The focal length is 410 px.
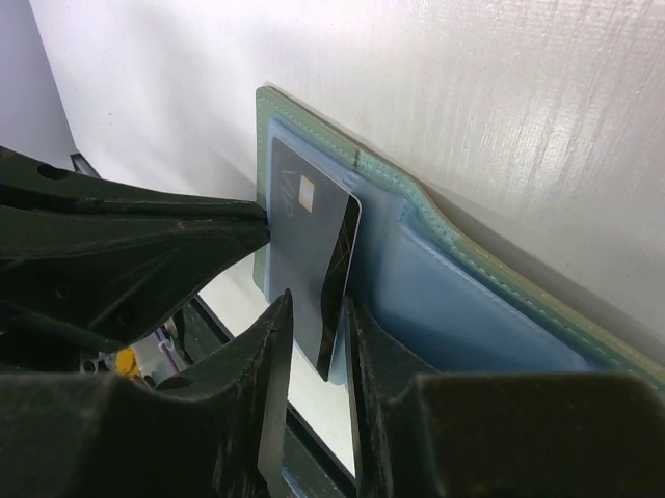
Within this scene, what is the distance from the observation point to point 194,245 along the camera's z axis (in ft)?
0.539

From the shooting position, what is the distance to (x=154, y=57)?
0.233 m

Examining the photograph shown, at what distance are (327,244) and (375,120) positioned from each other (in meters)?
0.046

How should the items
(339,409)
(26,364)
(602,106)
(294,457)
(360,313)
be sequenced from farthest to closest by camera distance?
(294,457) > (339,409) > (26,364) > (360,313) > (602,106)

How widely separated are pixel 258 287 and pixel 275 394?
12.6cm

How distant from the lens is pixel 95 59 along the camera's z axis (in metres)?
0.331

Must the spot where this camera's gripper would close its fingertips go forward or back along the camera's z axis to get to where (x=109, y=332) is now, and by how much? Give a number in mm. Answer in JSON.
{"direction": "forward", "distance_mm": 18}

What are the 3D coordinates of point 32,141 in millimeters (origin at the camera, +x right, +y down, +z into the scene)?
(-436, -158, 581)

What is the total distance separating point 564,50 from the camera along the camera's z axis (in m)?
0.075

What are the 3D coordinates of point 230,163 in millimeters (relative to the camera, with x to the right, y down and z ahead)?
(-52, -43, 201)

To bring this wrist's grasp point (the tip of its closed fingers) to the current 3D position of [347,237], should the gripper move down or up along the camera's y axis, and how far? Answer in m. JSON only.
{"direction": "up", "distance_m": 0.024}

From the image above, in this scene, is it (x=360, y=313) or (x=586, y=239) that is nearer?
(x=586, y=239)

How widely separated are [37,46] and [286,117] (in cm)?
57.1

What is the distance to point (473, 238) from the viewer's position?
10.5 cm

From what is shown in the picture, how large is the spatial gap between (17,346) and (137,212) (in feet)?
0.225

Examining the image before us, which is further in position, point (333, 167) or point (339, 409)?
point (339, 409)

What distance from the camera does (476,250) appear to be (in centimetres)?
10.1

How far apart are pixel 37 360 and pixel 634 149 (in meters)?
0.200

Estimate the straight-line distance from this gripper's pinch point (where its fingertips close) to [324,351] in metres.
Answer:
0.028

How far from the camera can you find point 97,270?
0.506ft

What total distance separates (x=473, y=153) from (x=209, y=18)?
136 mm

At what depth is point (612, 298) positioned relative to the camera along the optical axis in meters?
0.083

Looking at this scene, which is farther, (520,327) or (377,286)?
(377,286)

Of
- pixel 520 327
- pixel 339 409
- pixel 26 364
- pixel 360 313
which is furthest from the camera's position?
pixel 339 409

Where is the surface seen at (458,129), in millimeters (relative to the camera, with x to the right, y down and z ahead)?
(30, -29, 98)

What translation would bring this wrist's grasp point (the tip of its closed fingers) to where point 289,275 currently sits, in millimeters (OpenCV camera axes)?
(-13, -9, 24)

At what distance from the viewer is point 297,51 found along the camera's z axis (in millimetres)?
134
